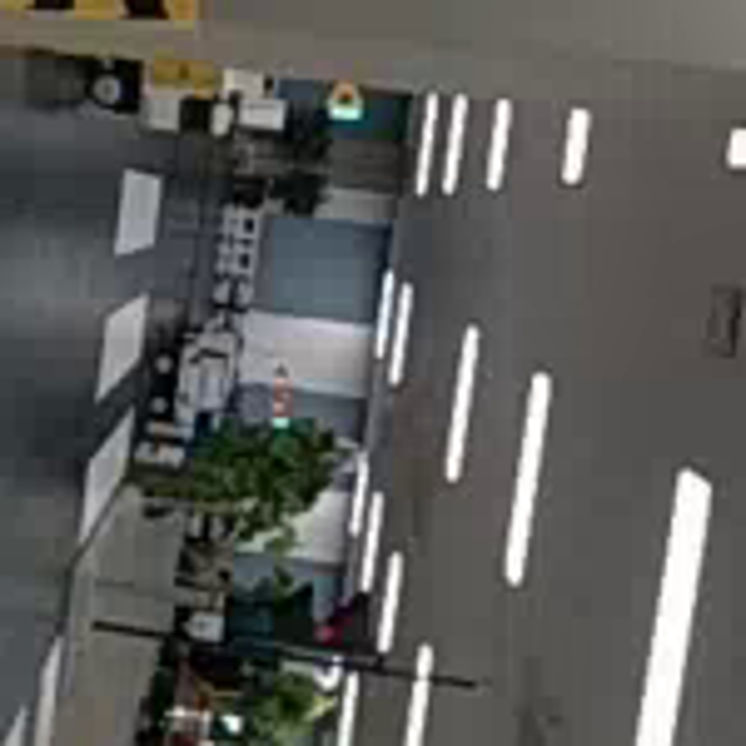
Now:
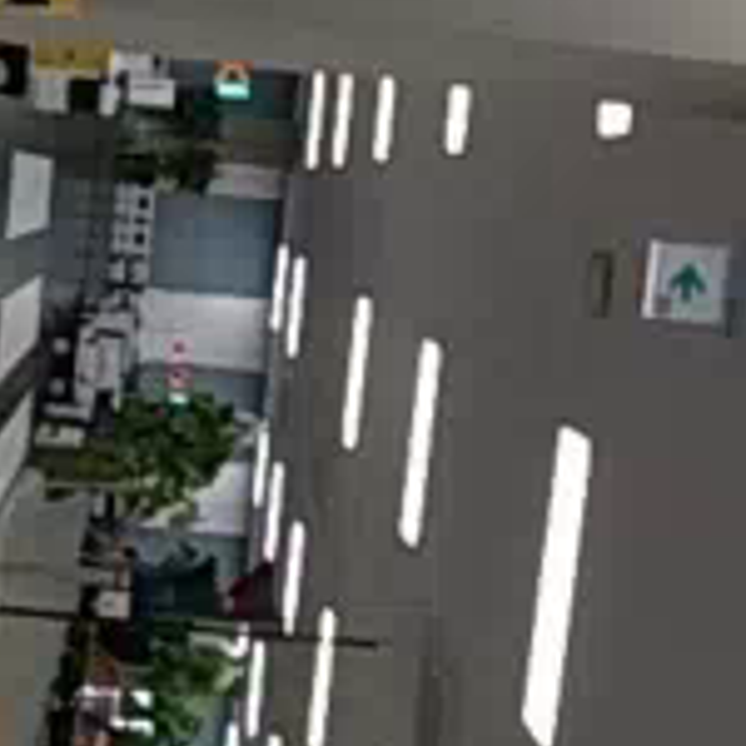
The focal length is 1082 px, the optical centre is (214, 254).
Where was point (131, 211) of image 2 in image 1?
[238, 232]
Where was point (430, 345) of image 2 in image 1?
[540, 379]
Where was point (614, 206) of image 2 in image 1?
[743, 240]
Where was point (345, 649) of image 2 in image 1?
[442, 687]
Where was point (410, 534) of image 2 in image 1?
[513, 573]
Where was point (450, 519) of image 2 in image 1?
[557, 559]
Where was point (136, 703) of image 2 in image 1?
[226, 728]
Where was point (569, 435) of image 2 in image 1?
[689, 478]
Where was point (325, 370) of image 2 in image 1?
[430, 400]
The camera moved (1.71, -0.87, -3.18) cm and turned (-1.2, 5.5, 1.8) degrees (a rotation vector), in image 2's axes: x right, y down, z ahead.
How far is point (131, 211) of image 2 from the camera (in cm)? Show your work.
In image 1: (238, 232)
Lens distortion: small
With the camera's turn undone = (238, 232) rotated by (1.2, -5.5, -1.8) degrees = (133, 210)
Disparity in x = 133 - 131 = 2 px, too small to triangulate
Depth ~ 1102.6 cm
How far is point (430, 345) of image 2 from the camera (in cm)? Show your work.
In image 1: (540, 379)
Lens distortion: small
With the camera's turn undone = (540, 379) rotated by (1.2, -5.5, -1.8) degrees = (432, 345)
Disparity in x = 432 - 430 = 2 px, too small to triangulate
Depth ~ 680.0 cm
